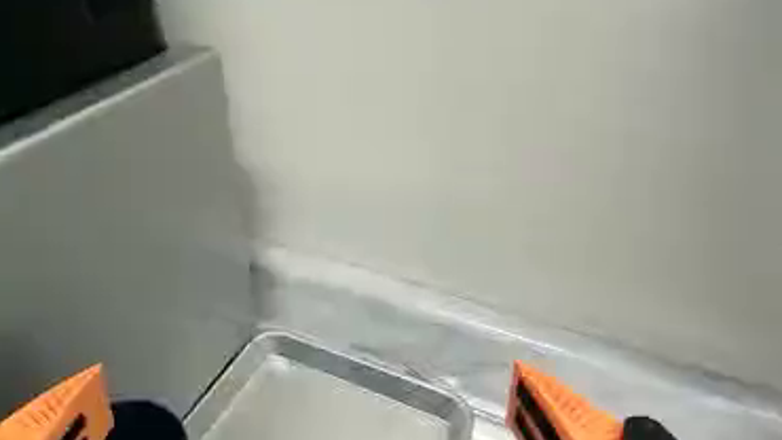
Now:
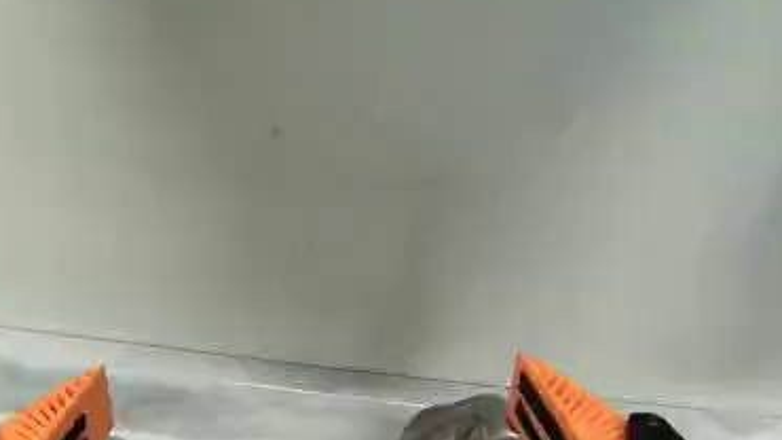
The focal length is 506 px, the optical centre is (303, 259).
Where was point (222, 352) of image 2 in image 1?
[604, 337]
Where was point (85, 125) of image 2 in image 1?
[612, 99]
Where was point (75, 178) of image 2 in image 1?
[565, 146]
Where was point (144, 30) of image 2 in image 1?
[741, 20]
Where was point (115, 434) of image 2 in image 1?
[453, 393]
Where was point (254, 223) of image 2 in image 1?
[738, 212]
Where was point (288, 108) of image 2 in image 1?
out of view
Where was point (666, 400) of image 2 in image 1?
out of view
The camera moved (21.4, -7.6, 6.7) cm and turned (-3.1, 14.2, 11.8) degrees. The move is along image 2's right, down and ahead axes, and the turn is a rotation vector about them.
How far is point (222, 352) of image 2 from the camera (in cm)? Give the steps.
In image 1: (604, 337)
Lens distortion: small
With the camera's turn undone = (604, 337) rotated by (3.1, -14.2, -11.8) degrees = (459, 258)
Shift in x = 459 - 222 = 237 px
Pixels from centre = 459 - 303 = 156 px
Depth = (focal length · move right - pixels from centre · move ahead) / shift = (506 · 21.4 - 156 · 6.7) / 237 = (10828.4 - 1045.2) / 237 = 9783.2 / 237 = 41.3 cm
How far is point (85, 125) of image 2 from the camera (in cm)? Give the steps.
In image 1: (612, 99)
Lens distortion: small
With the camera's turn undone = (612, 99) rotated by (3.1, -14.2, -11.8) degrees = (428, 43)
Shift in x = 428 - 85 = 343 px
Pixels from centre = 428 - 303 = 125 px
Depth = (focal length · move right - pixels from centre · move ahead) / shift = (506 · 21.4 - 125 · 6.7) / 343 = (10828.4 - 837.5) / 343 = 9990.9 / 343 = 29.1 cm
